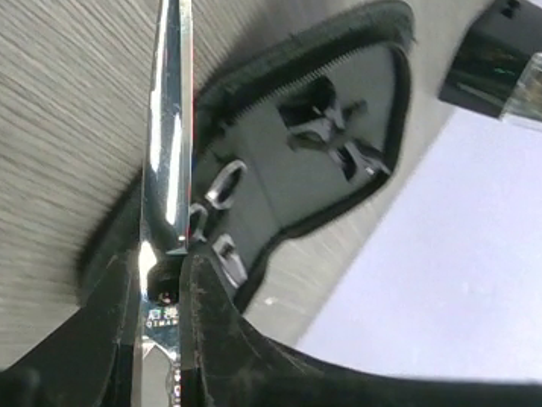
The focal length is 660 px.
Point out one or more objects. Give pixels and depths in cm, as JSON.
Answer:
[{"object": "held scissors", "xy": [176, 122], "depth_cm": 12.6}]

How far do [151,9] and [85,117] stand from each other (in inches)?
1.60

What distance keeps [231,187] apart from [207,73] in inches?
2.89

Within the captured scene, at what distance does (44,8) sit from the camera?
164mm

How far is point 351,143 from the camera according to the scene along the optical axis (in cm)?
35.7

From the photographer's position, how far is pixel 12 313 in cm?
23.2

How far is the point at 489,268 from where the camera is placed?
2.812ft

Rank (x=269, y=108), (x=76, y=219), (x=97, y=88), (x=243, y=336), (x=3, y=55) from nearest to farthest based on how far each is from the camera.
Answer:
(x=243, y=336) < (x=3, y=55) < (x=97, y=88) < (x=76, y=219) < (x=269, y=108)

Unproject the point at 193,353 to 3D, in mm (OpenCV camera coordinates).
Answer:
(-10, 19, 85)

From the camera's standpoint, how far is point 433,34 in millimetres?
558

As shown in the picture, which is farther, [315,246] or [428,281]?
[428,281]

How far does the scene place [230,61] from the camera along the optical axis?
27.3cm

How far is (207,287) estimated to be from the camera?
114mm

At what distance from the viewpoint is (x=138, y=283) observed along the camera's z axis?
12.4cm

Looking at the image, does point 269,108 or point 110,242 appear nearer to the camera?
point 110,242

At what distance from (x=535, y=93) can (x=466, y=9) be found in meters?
0.114

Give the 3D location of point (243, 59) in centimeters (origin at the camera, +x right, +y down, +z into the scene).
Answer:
(-1.3, -6.2, 28.3)

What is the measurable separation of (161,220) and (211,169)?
0.154 m
